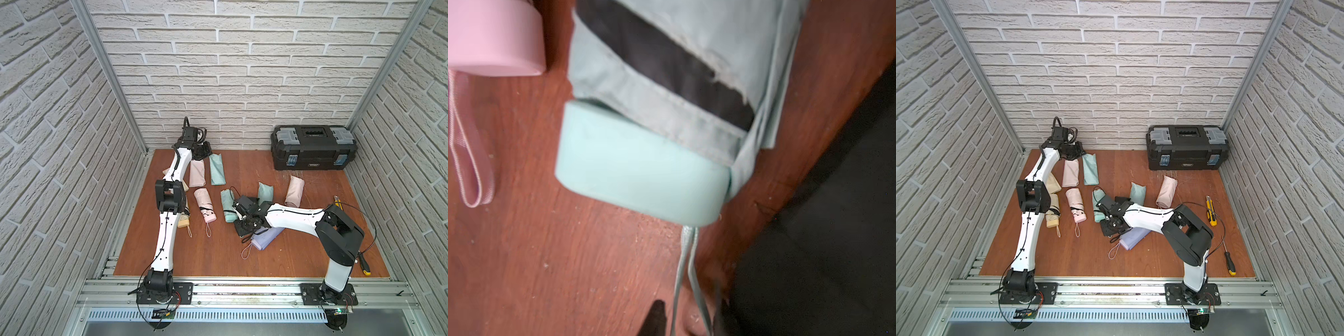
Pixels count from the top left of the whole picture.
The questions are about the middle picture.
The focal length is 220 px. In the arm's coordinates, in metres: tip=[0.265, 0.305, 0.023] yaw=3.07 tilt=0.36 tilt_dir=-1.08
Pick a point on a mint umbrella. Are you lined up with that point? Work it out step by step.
Mint umbrella: pixel (659, 94)
Where the gripper would land: (701, 299)
Error right in the picture ≈ -0.005 m
Error up in the picture ≈ 0.078 m
Picture right, in the arm's axes = (cos(yaw), sin(yaw)) = (cos(3.07), sin(3.07)) = (-0.997, 0.072)
Picture up, in the arm's axes = (-sin(yaw), cos(yaw)) = (-0.072, -0.997)
Move = error right × picture right + error up × picture up = -0.005 × (-0.997, 0.072) + 0.078 × (-0.072, -0.997) = (-0.001, -0.078) m
Target = tip + move = (0.265, 0.305) + (-0.001, -0.078) = (0.264, 0.227) m
Length of the move = √((-0.001)² + (-0.078)²) = 0.078 m
Lined up (within 0.02 m)? 0.078 ≥ 0.02, so no
